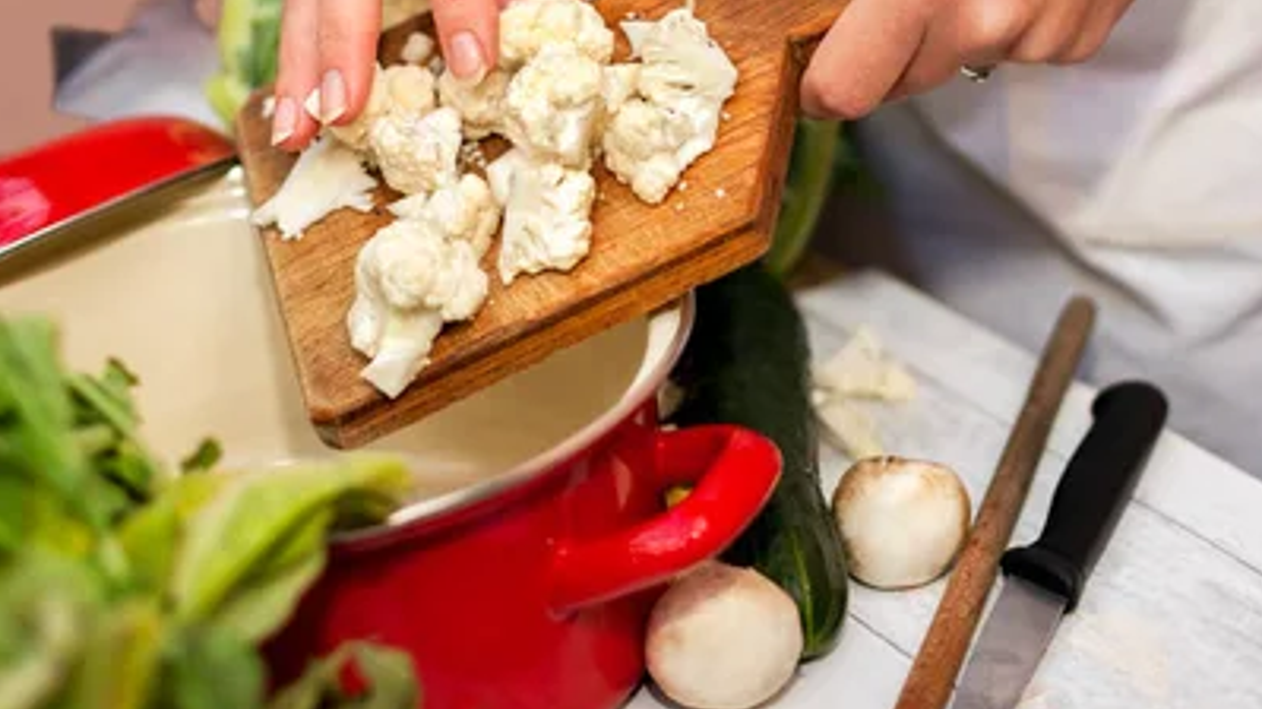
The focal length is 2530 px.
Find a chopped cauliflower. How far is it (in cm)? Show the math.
Pixel: (409, 299)
Edges: (371, 381), (441, 232)
Span in pixels = sqrt((441 - 371)^2 + (381 - 232)^2) = 165 px
Physical span ≈ 4.9 cm
Distance from the camera = focal length * physical span / span in pixels = 2530 * 4.9 / 165 = 75.1 cm
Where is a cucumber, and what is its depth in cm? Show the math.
Pixel: (776, 406)
Edges: (725, 276), (827, 650)
Span in pixels = sqrt((827 - 725)^2 + (650 - 276)^2) = 388 px
Physical span ≈ 13.0 cm
Distance from the camera = focal length * physical span / span in pixels = 2530 * 13.0 / 388 = 84.8 cm
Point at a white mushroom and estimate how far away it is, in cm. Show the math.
Pixel: (722, 640)
Edges: (646, 653), (798, 625)
Span in pixels = sqrt((798 - 646)^2 + (653 - 625)^2) = 155 px
Physical span ≈ 4.7 cm
Distance from the camera = focal length * physical span / span in pixels = 2530 * 4.7 / 155 = 76.7 cm
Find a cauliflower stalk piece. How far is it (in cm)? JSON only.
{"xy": [668, 102], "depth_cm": 79.6}
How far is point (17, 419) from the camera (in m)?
0.620
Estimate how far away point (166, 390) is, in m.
0.865
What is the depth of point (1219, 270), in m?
0.969
